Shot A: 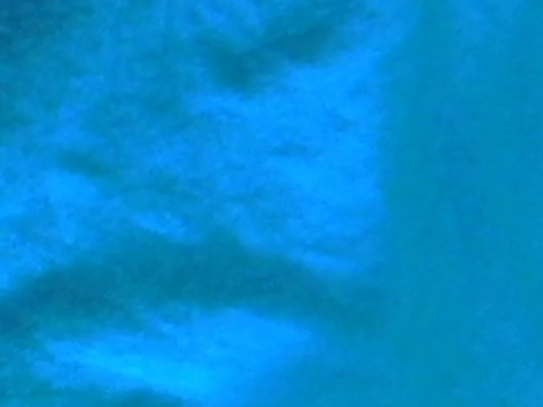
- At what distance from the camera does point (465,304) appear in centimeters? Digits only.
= 20.8
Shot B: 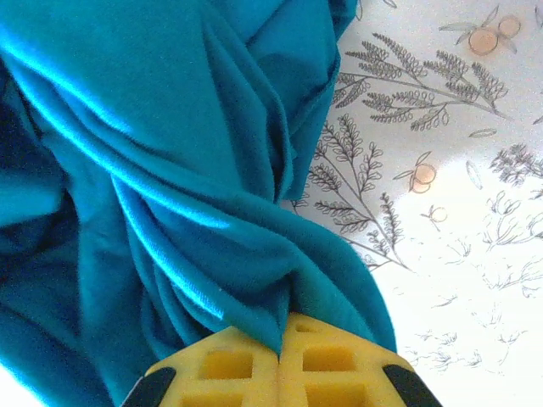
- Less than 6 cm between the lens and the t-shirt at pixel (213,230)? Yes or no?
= no
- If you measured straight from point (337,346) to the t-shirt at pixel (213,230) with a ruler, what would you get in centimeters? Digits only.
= 3.8
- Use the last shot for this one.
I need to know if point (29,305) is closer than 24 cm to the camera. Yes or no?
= yes
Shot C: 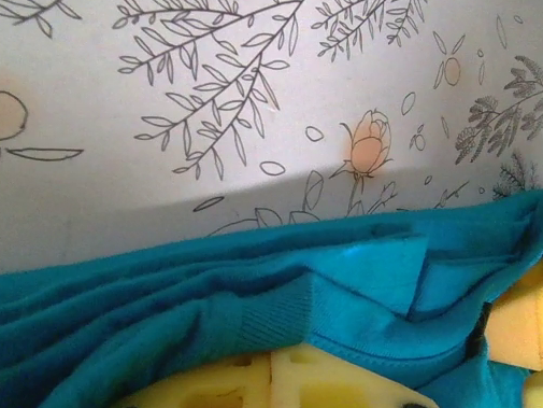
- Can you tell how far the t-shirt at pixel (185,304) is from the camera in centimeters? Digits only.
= 7.9
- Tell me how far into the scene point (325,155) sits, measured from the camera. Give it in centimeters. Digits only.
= 11.2
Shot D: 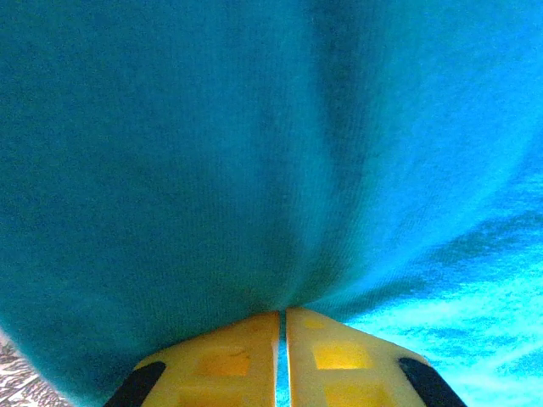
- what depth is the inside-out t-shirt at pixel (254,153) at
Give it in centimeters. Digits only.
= 6.4
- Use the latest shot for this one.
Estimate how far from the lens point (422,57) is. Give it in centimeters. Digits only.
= 6.2
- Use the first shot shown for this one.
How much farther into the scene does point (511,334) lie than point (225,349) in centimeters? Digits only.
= 5.4
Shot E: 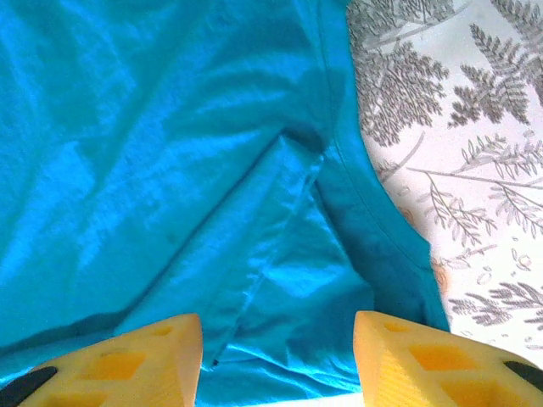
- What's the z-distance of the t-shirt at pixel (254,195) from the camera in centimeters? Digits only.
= 20.8
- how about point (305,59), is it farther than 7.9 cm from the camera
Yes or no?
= yes
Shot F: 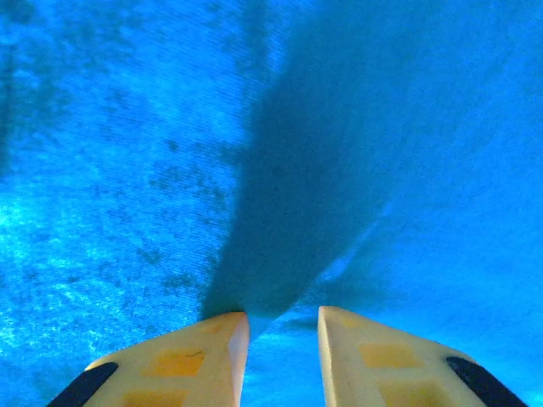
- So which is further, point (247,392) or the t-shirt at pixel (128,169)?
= point (247,392)
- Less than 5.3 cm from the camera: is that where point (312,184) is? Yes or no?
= no
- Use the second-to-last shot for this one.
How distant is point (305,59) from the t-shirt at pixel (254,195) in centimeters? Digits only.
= 8.7
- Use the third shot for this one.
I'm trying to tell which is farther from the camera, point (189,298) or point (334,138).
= point (334,138)
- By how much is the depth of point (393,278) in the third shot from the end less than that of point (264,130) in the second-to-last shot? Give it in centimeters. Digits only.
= 11.2
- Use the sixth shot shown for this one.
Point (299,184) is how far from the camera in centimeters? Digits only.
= 7.9
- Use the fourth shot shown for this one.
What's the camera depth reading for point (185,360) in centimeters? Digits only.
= 6.5
